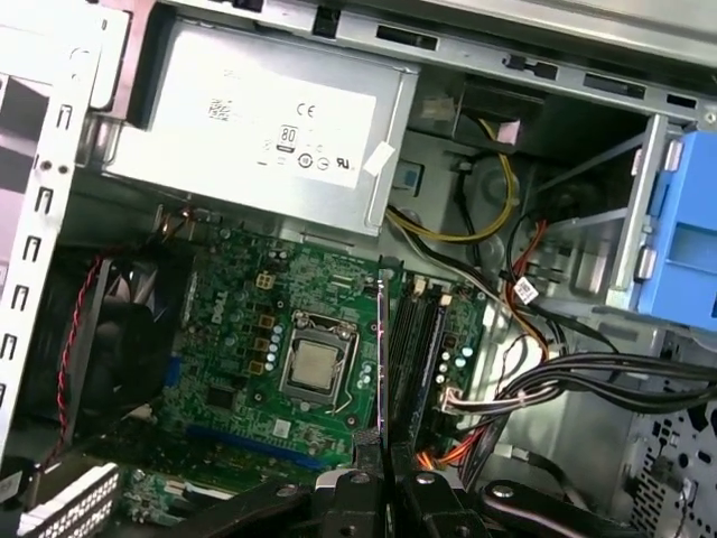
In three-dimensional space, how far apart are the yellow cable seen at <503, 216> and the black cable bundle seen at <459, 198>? 0.054 m
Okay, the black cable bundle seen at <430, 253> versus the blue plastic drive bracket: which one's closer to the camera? The blue plastic drive bracket
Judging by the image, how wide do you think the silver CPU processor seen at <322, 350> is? 0.050 m
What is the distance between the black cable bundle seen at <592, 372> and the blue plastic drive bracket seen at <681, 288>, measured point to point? 0.104 m
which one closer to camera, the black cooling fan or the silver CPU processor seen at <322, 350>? The black cooling fan
